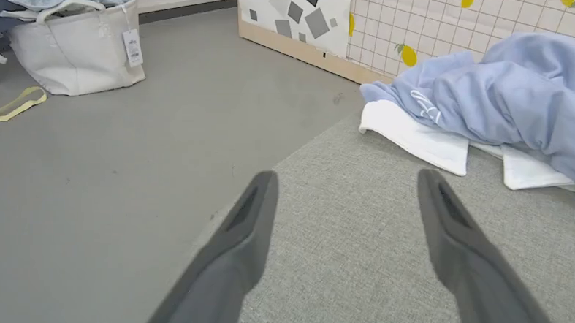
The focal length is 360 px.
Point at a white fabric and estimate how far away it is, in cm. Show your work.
Location: (69, 47)
Edge pixels: (16, 53), (122, 41)
Size in the image = √((122 - 16)² + (53 - 41)²) = 107 px
Real size ≈ 28.1 cm
Distance from the camera = focal length · real size / size in the image = 360 · 28.1 / 107 = 94.5 cm
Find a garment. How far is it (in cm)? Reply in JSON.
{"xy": [543, 96], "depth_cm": 27.0}
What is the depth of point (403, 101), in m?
0.351
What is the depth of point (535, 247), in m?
0.239
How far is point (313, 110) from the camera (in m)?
1.093
